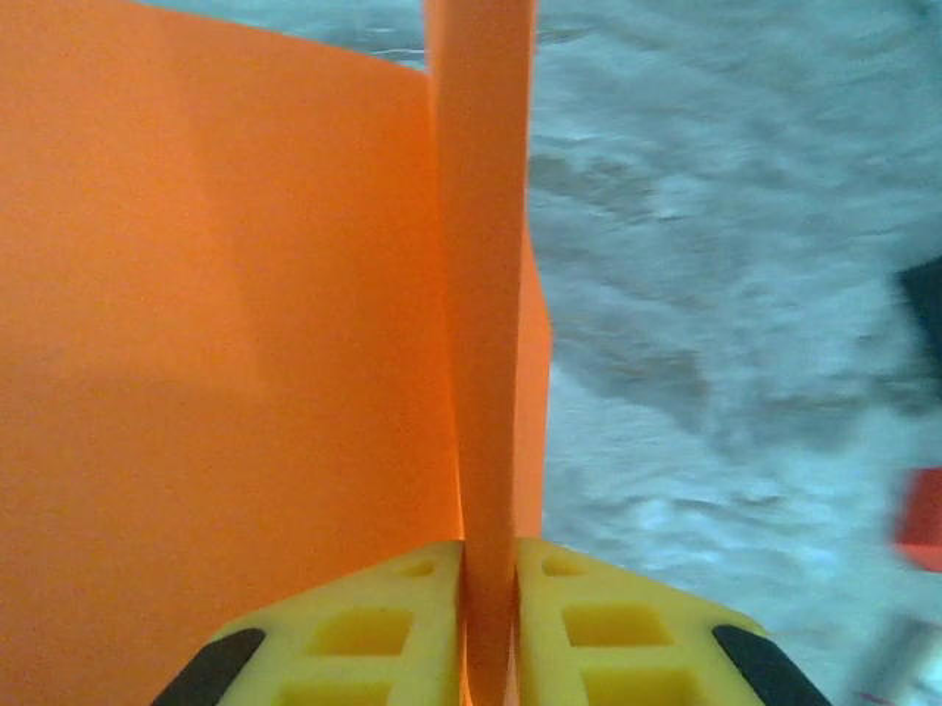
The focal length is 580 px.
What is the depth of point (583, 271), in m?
0.337
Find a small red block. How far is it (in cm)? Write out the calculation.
Position in the image: (914, 518)
Edge pixels: (918, 472), (918, 565)
Apparent size = 565 - 472 = 93 px
Physical size ~ 6.0 cm
Distance from the camera = focal length * physical size / apparent size = 580 * 6.0 / 93 = 37.4 cm
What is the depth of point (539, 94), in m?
0.361
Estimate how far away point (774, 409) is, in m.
0.359
